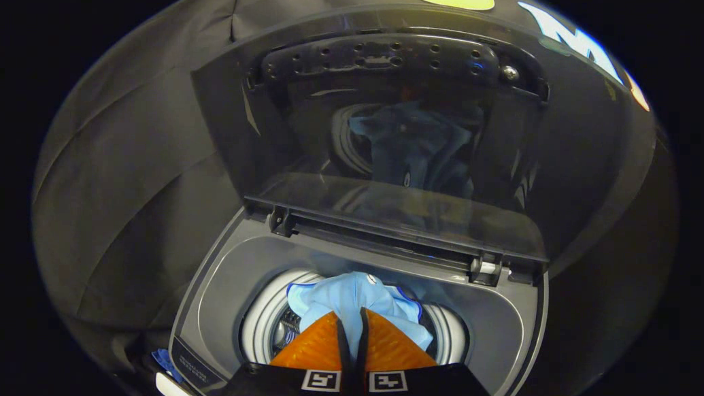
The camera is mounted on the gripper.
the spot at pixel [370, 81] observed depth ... 116 mm
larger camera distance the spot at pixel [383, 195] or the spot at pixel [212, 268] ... the spot at pixel [212, 268]
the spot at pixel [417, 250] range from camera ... 227 mm
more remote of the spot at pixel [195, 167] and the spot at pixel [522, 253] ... the spot at pixel [195, 167]
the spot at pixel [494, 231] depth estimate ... 166 mm
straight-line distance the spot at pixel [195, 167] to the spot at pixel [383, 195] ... 575 mm
